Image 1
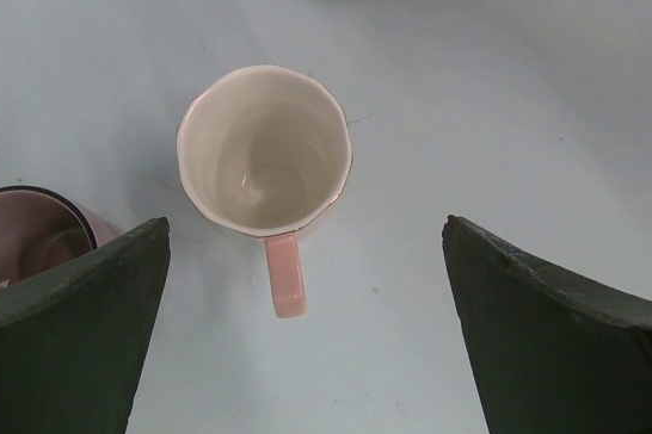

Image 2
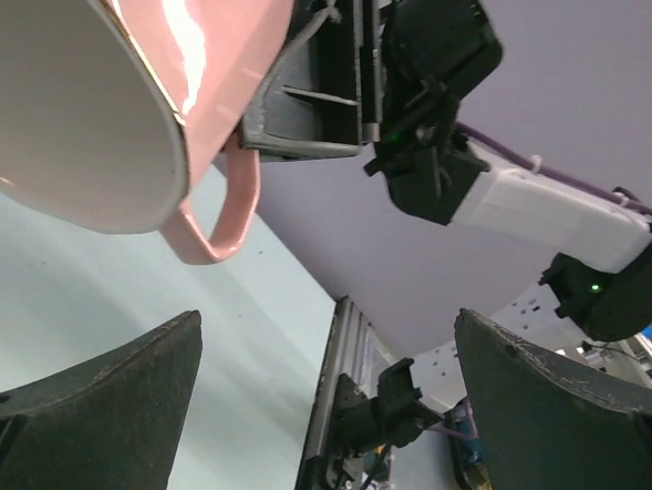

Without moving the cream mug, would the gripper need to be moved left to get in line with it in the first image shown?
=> yes
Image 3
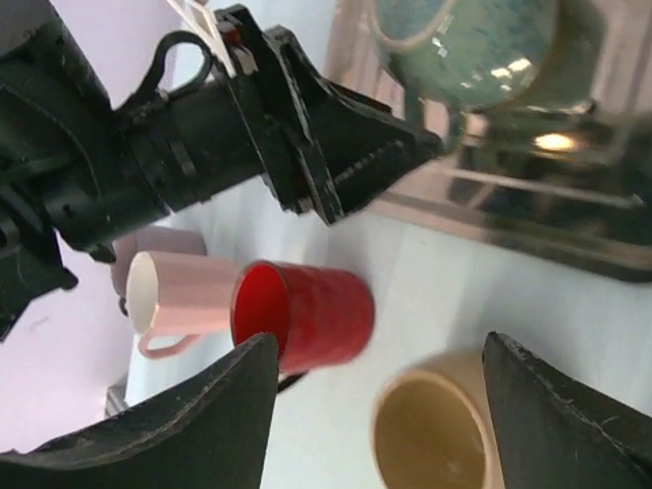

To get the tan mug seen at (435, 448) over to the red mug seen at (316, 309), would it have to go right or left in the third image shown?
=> left
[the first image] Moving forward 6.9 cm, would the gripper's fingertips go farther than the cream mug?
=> no
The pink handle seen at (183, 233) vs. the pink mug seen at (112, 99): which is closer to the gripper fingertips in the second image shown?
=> the pink handle
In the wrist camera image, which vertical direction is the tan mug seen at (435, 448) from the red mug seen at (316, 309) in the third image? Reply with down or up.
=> down
